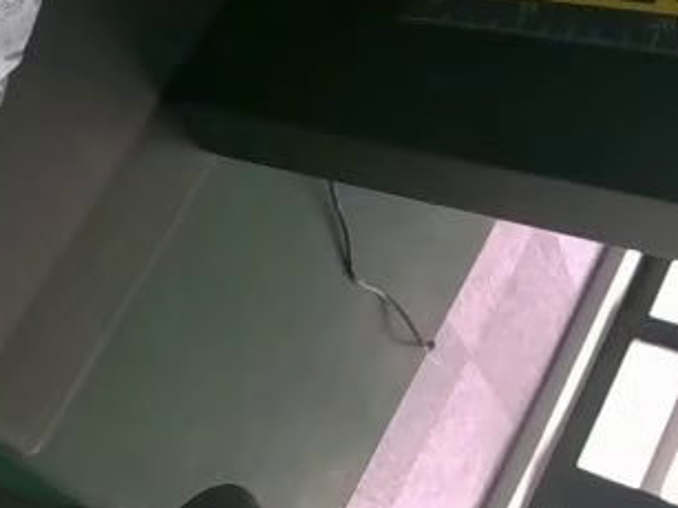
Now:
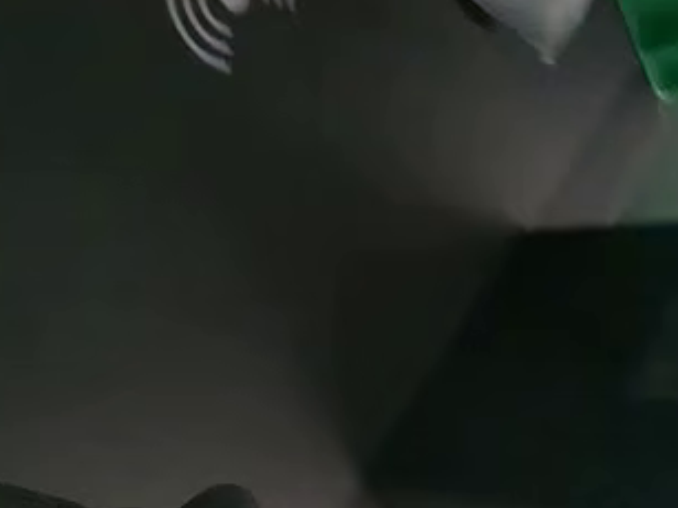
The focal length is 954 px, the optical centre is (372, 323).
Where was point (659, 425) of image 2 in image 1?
[425, 50]
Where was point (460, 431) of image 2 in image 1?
[250, 54]
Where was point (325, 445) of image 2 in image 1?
[120, 66]
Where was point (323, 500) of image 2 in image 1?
[125, 121]
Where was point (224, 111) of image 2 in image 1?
out of view
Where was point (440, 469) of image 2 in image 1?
[231, 90]
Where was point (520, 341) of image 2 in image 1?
out of view
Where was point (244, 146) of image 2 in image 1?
out of view
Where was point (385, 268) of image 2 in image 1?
out of view
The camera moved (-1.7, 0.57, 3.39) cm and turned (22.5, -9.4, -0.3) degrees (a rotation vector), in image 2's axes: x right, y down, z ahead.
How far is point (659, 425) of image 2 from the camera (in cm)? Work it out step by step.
Same point in image 1: (425, 50)
Lens distortion: small
Without the rotation = (425, 50) rotated by (-22.5, 9.4, 0.3) degrees = (583, 432)
Shift in x = 583 - 659 = -76 px
Pixels from centre = 583 - 372 = 211 px
Depth = (focal length × move right - pixels from centre × move ahead) / shift = (954 × (-1.7) - 211 × 3.39) / (-76) = (-1621.8 - 715.29) / (-76) = -2337.09 / (-76) = 30.8 cm
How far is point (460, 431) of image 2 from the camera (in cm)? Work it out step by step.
Same point in image 1: (250, 54)
Lens distortion: small
Without the rotation = (250, 54) rotated by (-22.5, 9.4, 0.3) degrees = (411, 437)
Shift in x = 411 - 460 = -49 px
Pixels from centre = 411 - 372 = 39 px
Depth = (focal length × move right - pixels from centre × move ahead) / shift = (954 × (-1.7) - 39 × 3.39) / (-49) = (-1621.8 - 132.21) / (-49) = -1754.01 / (-49) = 35.8 cm
